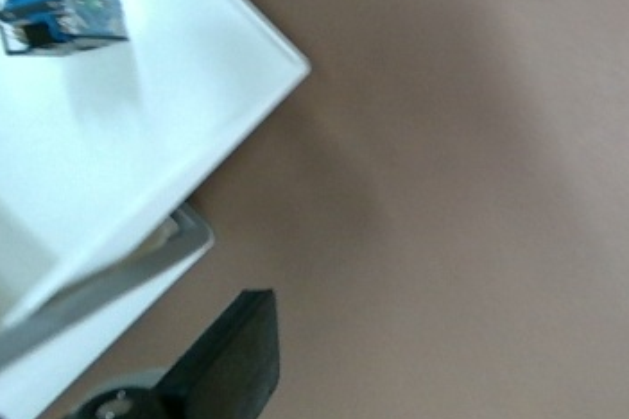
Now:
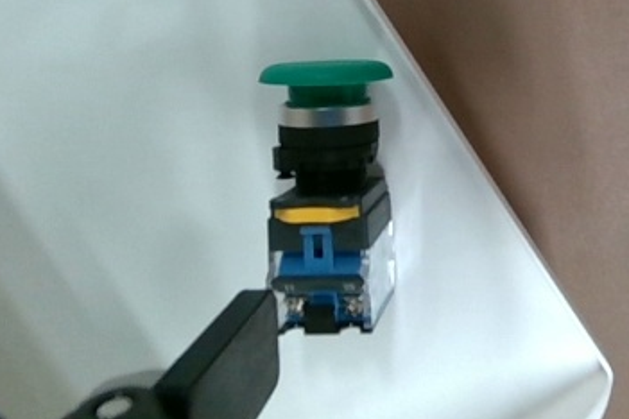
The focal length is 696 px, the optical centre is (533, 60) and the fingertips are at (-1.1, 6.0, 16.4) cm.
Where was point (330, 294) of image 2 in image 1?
[44, 17]
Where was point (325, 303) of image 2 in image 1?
[40, 23]
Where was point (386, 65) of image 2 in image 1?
out of view
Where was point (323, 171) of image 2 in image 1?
out of view
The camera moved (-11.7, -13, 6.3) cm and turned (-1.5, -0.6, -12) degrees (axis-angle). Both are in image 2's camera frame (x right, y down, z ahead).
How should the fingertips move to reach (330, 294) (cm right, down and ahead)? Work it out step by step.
In image 1: (44, 17)
Lens distortion: small
Corrected for the turn = (44, 17) rotated by (1.5, 0.6, 12) degrees = (74, -101)
Disparity in y = -101 − 294 = -395 px
Pixels from centre = -101 − 60 = -161 px
Depth = (focal length × move down − pixels from centre × move ahead) / disparity = (696 × (-13) − (-161) × 6.3) / (-395) = (-9048 − (-1014.3)) / (-395) = -8033.7 / (-395) = 20.3 cm
Right of the camera = (x − centre x) × depth / focal length = (330 − 533) × 20.3 / 696 = -5.9 cm
Down from the camera = (y − centre y) × depth / focal length = (294 − 60) × 20.3 / 696 = 6.8 cm
Offset = (right, down, depth) − fingertips = (-5.9, 6.8, 20.3) − (-1.1, 6.0, 16.4) = (-4.8, 0.8, 3.9) cm
Between the fingers? no
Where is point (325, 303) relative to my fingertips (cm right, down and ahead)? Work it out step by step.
In image 1: (40, 23)
Lens distortion: small
Corrected for the turn = (40, 23) rotated by (1.5, 0.6, 12) degrees = (69, -95)
Disparity in y = -95 − 303 = -398 px
Pixels from centre = -95 − 60 = -155 px
Depth = (focal length × move down − pixels from centre × move ahead) / disparity = (696 × (-13) − (-155) × 6.3) / (-398) = (-9048 − (-976.5)) / (-398) = -8071.5 / (-398) = 20.3 cm
Right of the camera = (x − centre x) × depth / focal length = (325 − 533) × 20.3 / 696 = -6.1 cm
Down from the camera = (y − centre y) × depth / focal length = (303 − 60) × 20.3 / 696 = 7.1 cm
Offset = (right, down, depth) − fingertips = (-6.1, 7.1, 20.3) − (-1.1, 6.0, 16.4) = (-5.0, 1.1, 3.9) cm
Between the fingers? no
